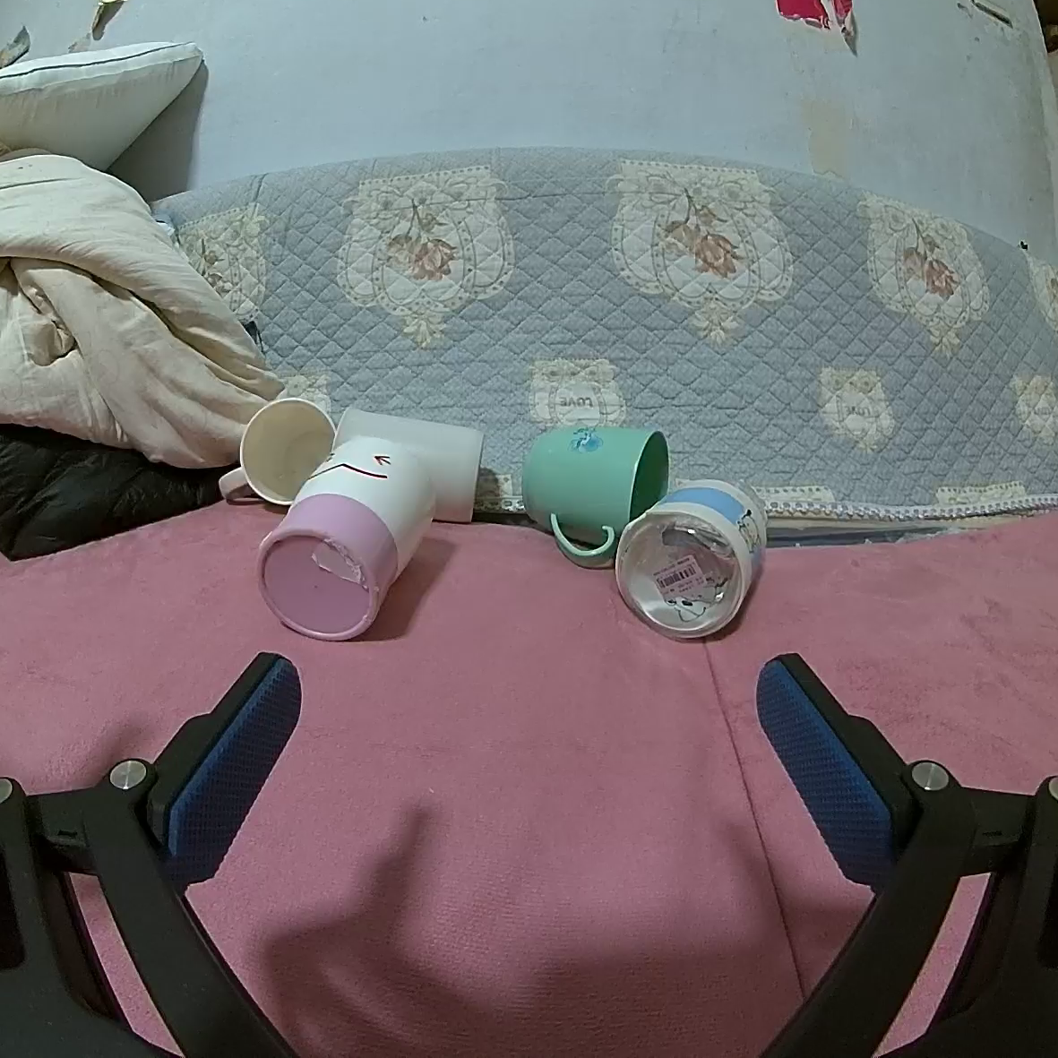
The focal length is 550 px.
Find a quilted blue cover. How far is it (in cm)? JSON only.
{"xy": [621, 297], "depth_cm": 51.0}
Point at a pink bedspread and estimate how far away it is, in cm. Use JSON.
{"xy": [531, 790], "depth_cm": 18.2}
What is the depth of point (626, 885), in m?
0.14
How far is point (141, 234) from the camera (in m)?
0.35
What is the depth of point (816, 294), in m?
0.49
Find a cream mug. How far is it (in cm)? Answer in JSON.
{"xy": [285, 454], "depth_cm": 39.8}
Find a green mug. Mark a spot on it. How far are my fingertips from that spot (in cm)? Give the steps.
Where the fingertips would meet: at (534, 648), depth ≈ 12.9 cm
Green mug: at (594, 481), depth ≈ 36.8 cm
Forward = object depth - fingertip depth = 36.8 - 12.9 = 23.9 cm
Right of the fingertips ≈ 4.2 cm
Down from the fingertips ≈ -4.7 cm
Straight-line distance = √(forward² + right² + down²) = √(23.9² + 4.2² + (-4.7)²) = 24.7 cm
